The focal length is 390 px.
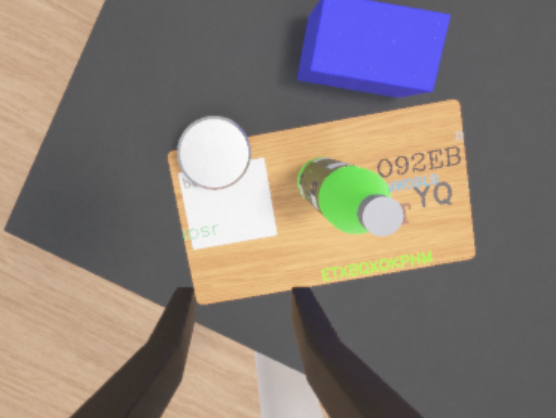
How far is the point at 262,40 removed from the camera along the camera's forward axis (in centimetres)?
44.5

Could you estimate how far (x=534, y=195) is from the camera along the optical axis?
52.7cm

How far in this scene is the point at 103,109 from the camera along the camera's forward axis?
17.17 inches

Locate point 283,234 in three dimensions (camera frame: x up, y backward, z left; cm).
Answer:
(-3.1, -49.6, -0.3)

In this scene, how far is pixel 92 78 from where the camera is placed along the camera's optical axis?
42.7 cm

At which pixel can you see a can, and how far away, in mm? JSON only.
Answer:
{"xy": [214, 152], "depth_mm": 429}

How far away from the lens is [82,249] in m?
0.468

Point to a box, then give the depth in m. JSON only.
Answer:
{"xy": [372, 46], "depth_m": 0.386}

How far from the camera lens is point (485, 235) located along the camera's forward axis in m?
0.530

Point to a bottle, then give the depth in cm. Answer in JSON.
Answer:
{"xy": [350, 197], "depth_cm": 32.8}

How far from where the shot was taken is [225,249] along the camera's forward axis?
491 mm

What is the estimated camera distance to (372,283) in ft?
1.723

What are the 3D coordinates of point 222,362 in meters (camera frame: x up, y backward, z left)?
(-0.534, -1.391, 0.206)
